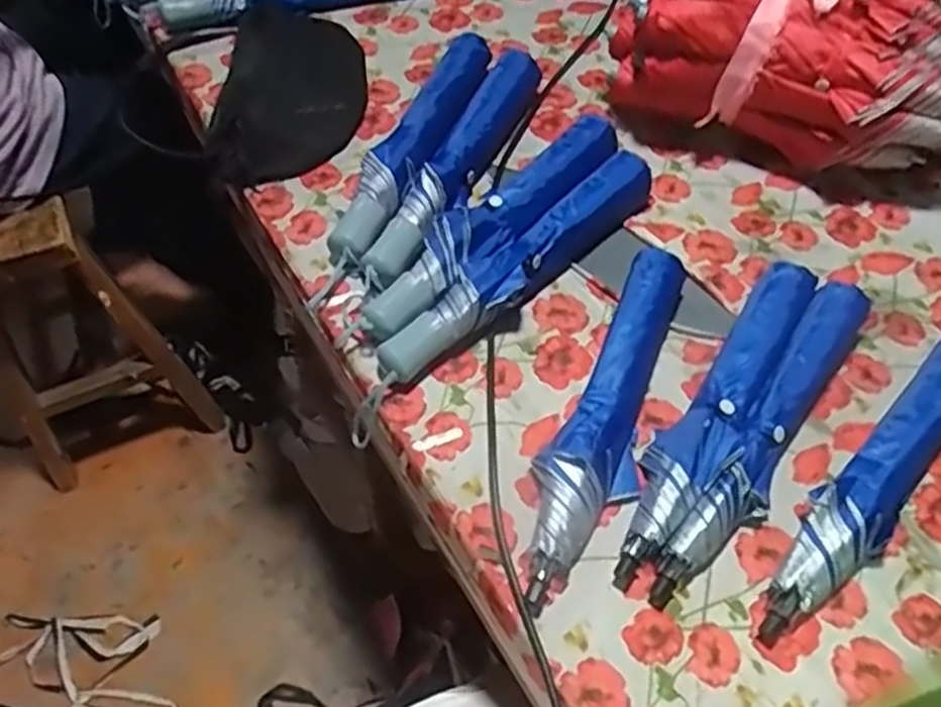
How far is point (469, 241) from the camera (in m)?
0.697
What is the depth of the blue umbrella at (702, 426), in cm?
61.5
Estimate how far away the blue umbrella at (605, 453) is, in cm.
61.0
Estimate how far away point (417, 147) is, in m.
0.771
